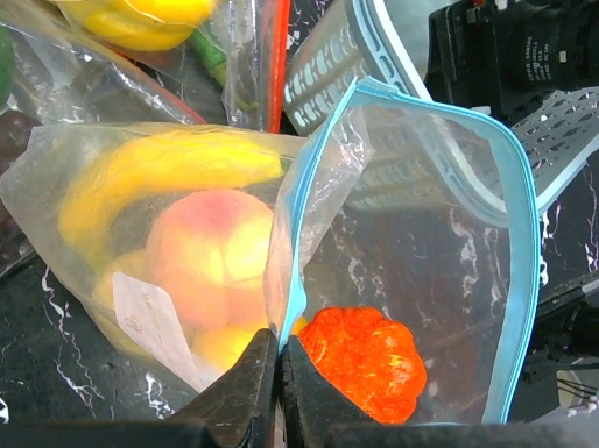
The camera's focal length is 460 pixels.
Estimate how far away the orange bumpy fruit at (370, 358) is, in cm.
24.7
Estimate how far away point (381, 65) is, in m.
0.23
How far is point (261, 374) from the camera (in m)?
0.10
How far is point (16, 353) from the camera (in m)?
0.32
